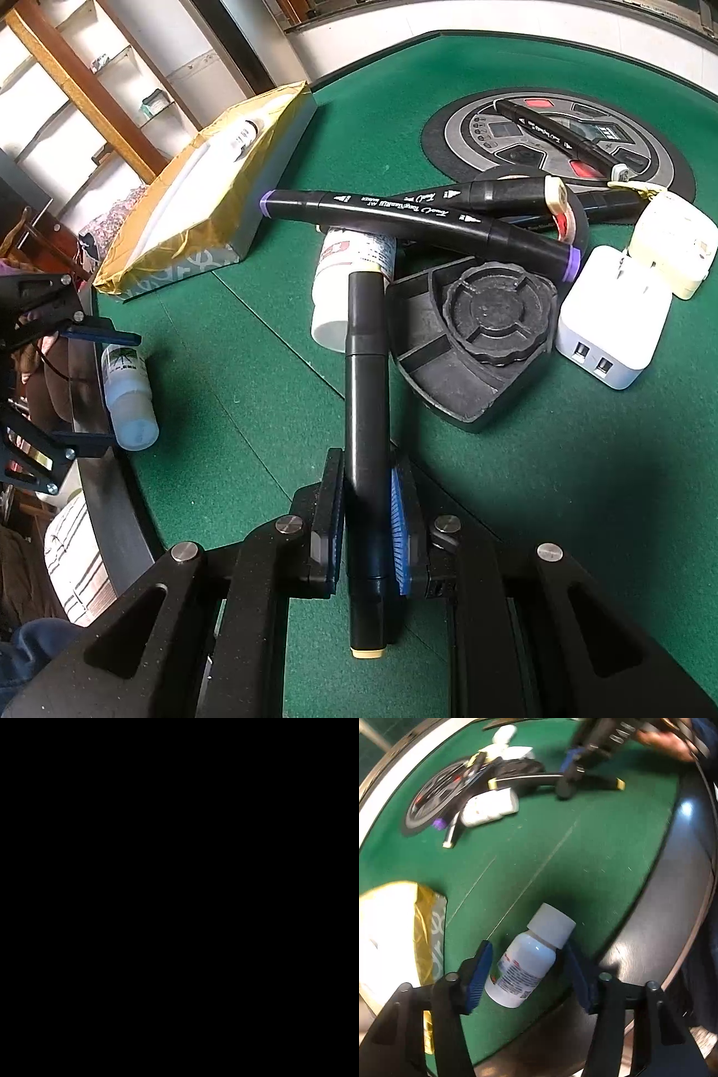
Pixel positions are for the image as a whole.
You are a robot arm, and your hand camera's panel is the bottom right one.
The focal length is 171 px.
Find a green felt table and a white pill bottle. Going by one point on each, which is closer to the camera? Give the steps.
Green felt table: at (564, 850), depth ~ 15.0 cm
White pill bottle: at (528, 964), depth ~ 10.2 cm
Comparison: 10.2 < 15.0
Closer: white pill bottle
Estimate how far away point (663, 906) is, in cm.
10.7
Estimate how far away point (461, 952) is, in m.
0.159
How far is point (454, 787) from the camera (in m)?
0.236
